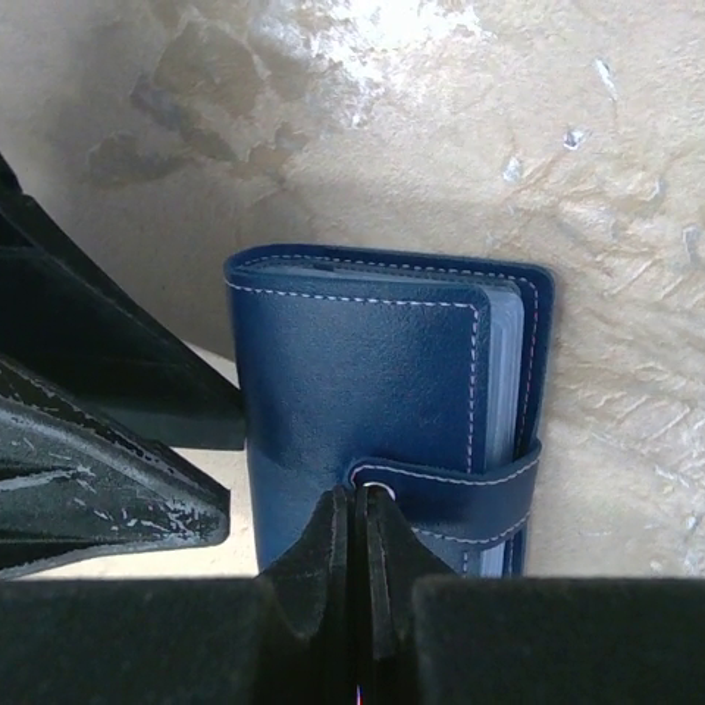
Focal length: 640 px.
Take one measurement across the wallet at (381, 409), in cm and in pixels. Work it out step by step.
True span ≈ 7.3 cm
Edges: (245, 405), (539, 414)
Apparent span = √((539 − 245)² + (414 − 405)²) = 294 px
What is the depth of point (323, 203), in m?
0.16
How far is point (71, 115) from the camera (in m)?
0.18
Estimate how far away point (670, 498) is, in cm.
15.7
